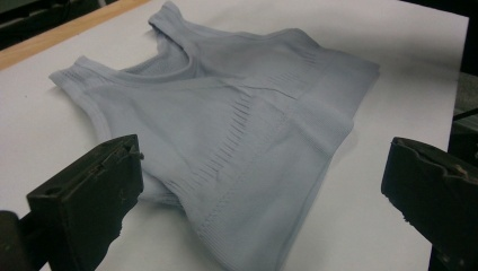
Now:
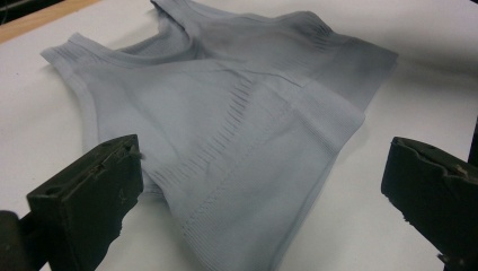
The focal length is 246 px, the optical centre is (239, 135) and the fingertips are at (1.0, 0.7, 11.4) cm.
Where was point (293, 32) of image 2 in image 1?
[284, 48]
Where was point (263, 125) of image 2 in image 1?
[263, 135]
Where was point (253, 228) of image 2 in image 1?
[261, 228]
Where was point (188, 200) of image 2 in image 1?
[202, 205]
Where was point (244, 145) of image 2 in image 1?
[248, 153]
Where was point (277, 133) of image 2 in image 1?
[277, 142]
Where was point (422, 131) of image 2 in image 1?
[406, 134]
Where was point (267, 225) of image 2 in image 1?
[273, 224]
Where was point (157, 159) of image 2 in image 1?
[170, 170]
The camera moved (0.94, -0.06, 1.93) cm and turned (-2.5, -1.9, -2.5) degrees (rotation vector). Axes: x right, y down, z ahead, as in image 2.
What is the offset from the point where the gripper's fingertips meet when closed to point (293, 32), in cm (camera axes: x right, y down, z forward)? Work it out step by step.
Same point in image 1: (284, 48)
Lens distortion: small
With the camera's turn undone = (284, 48) rotated by (2.5, 1.9, 2.5) degrees = (297, 37)
Shift in y = 37 - 32 = 5 px, too small to triangulate
Depth by eye ≈ 30.8 cm
Right of the camera ≈ 6.9 cm
Down from the camera ≈ -13.1 cm
Offset = (right, down, depth) - fingertips = (6.9, -13.1, 30.8) - (1.0, 0.7, 11.4) = (5.9, -13.8, 19.4) cm
Would the fingertips close on that exact spot? no
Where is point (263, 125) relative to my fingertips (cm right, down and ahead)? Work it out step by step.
Same point in image 1: (263, 135)
Lens distortion: small
With the camera's turn undone = (263, 135) rotated by (2.5, 1.9, 2.5) degrees = (271, 125)
Shift in x = 271 - 263 = 8 px, too small to triangulate
Depth by eye ≈ 18.5 cm
Right of the camera = (x - centre x) · depth / focal length = (263 - 239) · 18.5 / 246 = 1.8 cm
Down from the camera = (y - centre y) · depth / focal length = (125 - 135) · 18.5 / 246 = -0.8 cm
Offset = (right, down, depth) - fingertips = (1.8, -0.8, 18.5) - (1.0, 0.7, 11.4) = (0.8, -1.5, 7.1) cm
Would the fingertips close on that exact spot? no
